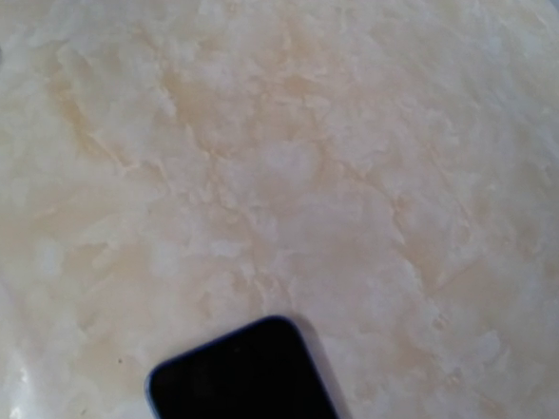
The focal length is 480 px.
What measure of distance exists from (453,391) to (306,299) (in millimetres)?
89

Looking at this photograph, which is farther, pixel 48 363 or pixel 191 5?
pixel 191 5

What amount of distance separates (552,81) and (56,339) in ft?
1.075

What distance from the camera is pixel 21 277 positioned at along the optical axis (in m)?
0.200

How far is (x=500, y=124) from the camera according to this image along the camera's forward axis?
27.2cm

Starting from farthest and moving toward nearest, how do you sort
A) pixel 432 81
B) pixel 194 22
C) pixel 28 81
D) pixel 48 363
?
1. pixel 432 81
2. pixel 194 22
3. pixel 28 81
4. pixel 48 363

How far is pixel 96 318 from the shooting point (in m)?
0.202

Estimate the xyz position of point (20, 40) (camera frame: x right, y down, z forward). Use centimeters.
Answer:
(-13.5, -8.8, 22.7)

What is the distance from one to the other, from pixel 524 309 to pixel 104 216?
0.222 metres

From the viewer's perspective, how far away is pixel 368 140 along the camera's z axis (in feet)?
0.823

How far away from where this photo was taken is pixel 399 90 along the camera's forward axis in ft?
0.863

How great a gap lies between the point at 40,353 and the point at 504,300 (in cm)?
23.1

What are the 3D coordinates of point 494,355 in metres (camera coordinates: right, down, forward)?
(0.113, 0.076, 0.235)

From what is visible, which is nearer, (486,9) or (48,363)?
(48,363)

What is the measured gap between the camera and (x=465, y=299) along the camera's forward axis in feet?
0.784

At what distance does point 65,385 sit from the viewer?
19.2 centimetres

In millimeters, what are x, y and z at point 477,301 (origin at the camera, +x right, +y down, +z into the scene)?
(104, 48, 240)

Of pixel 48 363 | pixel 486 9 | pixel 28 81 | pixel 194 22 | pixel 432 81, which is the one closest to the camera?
pixel 48 363

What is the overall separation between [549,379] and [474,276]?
7.4cm

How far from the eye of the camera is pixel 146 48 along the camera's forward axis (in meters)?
0.239

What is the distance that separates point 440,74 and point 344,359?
17.1 cm

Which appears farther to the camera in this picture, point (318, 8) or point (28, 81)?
point (318, 8)

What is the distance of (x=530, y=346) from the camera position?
0.788ft
